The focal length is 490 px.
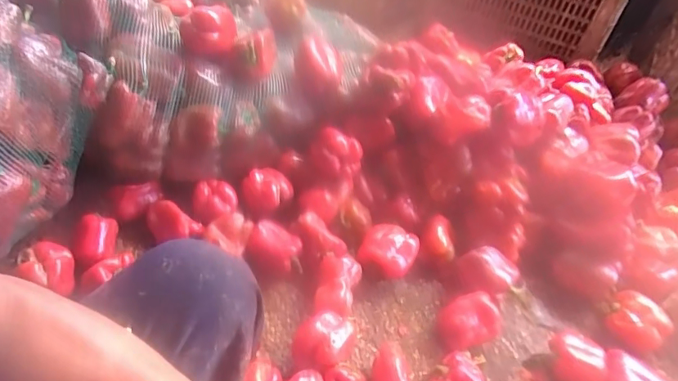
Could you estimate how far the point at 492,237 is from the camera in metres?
0.90

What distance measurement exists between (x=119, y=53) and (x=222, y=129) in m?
0.27

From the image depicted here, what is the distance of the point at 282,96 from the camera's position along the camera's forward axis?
1095 millimetres

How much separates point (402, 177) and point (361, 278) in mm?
246

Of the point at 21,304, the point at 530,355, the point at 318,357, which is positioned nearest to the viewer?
the point at 21,304

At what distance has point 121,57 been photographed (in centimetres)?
93.7

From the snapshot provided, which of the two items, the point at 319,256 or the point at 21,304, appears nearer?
the point at 21,304

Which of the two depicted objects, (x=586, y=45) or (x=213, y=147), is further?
(x=586, y=45)

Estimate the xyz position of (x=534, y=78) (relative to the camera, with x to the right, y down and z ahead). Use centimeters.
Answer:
(41.3, -24.1, 107.9)

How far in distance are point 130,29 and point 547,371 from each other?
3.330ft

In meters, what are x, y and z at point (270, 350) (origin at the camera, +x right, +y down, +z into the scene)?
(-0.112, 0.256, 0.783)

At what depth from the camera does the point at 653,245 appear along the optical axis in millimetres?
898

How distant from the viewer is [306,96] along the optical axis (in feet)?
3.53

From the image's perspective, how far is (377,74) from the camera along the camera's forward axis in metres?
1.00

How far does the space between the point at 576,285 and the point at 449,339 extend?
0.26 metres

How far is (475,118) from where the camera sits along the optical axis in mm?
904

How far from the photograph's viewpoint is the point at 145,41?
3.337ft

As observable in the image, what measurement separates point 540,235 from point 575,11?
876 millimetres

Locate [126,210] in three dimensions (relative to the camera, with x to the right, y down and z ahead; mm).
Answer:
(-433, 41, 953)

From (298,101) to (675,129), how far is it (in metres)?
0.90

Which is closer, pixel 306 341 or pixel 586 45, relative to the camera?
pixel 306 341

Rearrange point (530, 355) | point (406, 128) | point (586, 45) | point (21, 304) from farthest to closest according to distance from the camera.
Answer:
point (586, 45) → point (406, 128) → point (530, 355) → point (21, 304)

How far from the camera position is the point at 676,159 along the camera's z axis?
1.17 metres
